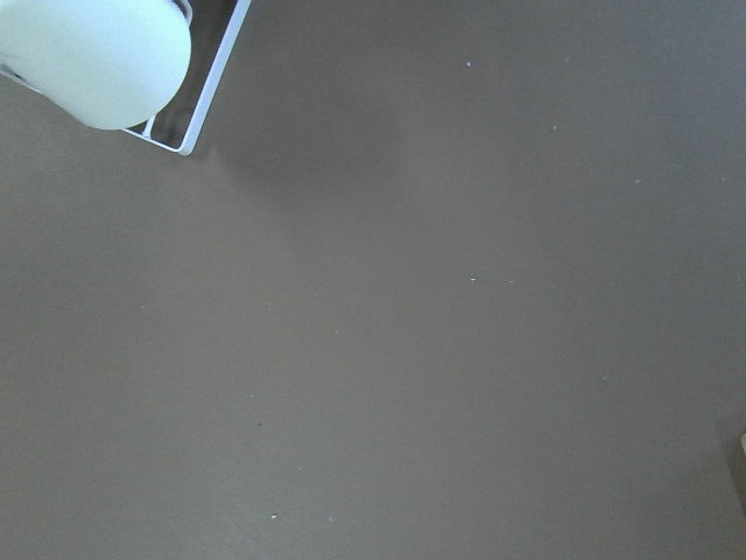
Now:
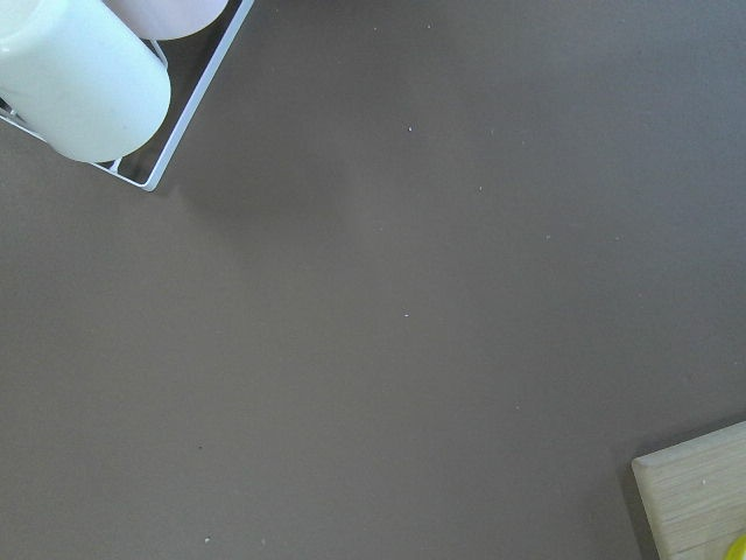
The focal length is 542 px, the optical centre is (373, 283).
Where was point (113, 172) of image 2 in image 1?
[146, 137]
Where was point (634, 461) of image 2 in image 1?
[743, 437]
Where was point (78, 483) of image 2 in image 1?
[139, 462]
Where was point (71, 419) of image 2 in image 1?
[127, 398]
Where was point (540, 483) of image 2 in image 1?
[630, 460]
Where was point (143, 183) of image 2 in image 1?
[178, 148]
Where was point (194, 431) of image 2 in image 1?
[250, 408]
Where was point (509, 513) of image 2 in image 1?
[595, 493]
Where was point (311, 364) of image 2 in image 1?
[369, 336]
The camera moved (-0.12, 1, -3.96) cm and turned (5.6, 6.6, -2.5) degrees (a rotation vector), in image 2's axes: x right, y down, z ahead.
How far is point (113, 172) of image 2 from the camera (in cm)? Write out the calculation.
In image 1: (146, 137)
Lens distortion: small
Without the rotation = (146, 137) rotated by (-5.6, -6.6, 2.5) degrees = (81, 175)
Parallax in x = 81 - 113 = -32 px
Pixels from centre = 81 - 373 = -292 px
Depth = (focal length × move right - pixels from centre × move ahead) / parallax = (542 × (-0.12) - (-292) × (-3.96)) / (-32) = (-65.04 - 1156.32) / (-32) = -1221.36 / (-32) = 38.2 cm
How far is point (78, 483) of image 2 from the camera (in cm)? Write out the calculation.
In image 1: (139, 462)
Lens distortion: small
Without the rotation = (139, 462) rotated by (-5.6, -6.6, 2.5) degrees = (40, 523)
Parallax in y = 523 - 483 = 40 px
Pixels from centre = 523 - 283 = 240 px
Depth = (focal length × move down - pixels from centre × move ahead) / parallax = (542 × 1 - 240 × (-3.96)) / 40 = (542 - (-950.4)) / 40 = 1492.4 / 40 = 37.3 cm
